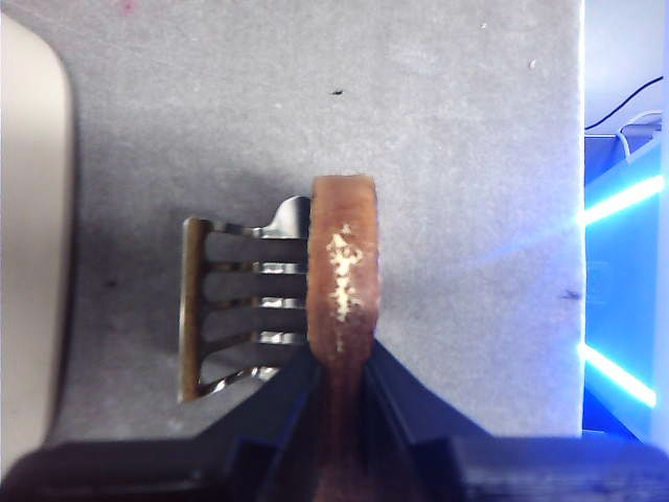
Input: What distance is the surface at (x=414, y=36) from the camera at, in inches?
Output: It's about 10.1 inches away.
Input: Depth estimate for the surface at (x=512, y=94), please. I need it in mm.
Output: Approximately 251 millimeters.
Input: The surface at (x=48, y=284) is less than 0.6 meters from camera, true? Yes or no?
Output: Yes.
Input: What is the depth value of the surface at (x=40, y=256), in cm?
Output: 23.6 centimeters or so.
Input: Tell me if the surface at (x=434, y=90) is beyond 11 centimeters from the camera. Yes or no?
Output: Yes.
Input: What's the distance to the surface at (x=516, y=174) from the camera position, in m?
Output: I'd estimate 0.250 meters.
